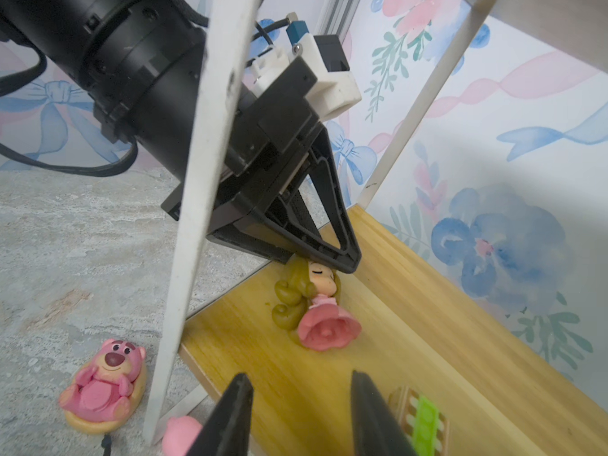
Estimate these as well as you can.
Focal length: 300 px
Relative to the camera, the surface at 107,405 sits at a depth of 230 mm.
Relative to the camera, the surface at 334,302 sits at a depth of 160 mm.
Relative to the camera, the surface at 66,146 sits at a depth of 432 mm.
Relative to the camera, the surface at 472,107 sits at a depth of 382 mm.
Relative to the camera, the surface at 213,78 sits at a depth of 69 mm.
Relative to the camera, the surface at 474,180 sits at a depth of 392 mm.
